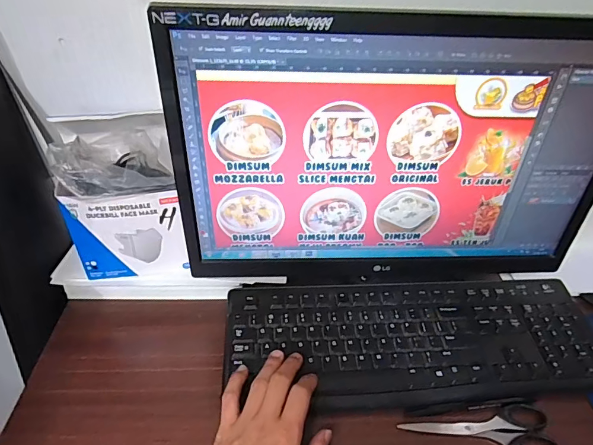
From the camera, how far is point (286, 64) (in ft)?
1.13

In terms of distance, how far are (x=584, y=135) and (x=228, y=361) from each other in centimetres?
42.8

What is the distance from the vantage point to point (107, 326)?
0.50 m

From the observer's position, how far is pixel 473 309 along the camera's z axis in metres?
0.50

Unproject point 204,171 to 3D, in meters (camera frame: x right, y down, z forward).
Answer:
(-0.088, -0.048, 0.395)

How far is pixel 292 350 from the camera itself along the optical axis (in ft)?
1.47

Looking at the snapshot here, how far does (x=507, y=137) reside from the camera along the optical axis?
0.39 meters

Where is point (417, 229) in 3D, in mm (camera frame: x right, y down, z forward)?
(134, 8, 447)

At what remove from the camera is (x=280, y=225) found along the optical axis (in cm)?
43.5

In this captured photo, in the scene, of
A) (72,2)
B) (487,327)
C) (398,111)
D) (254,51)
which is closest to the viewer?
(254,51)

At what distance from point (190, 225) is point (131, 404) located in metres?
0.20

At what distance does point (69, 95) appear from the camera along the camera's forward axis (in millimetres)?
457

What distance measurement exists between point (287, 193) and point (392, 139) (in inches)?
4.50

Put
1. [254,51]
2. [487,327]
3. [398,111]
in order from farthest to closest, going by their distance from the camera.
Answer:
[487,327] > [398,111] > [254,51]

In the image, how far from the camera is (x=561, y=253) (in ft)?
1.54

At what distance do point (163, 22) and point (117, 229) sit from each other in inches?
9.19

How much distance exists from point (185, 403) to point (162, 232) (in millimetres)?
189

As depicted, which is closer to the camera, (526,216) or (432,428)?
(432,428)

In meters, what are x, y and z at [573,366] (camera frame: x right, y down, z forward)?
(0.318, 0.166, 0.453)

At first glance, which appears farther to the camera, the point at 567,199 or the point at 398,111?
the point at 567,199

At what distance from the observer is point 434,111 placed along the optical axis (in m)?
0.37

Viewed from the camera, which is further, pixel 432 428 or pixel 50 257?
pixel 50 257

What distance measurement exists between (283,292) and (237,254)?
88 millimetres
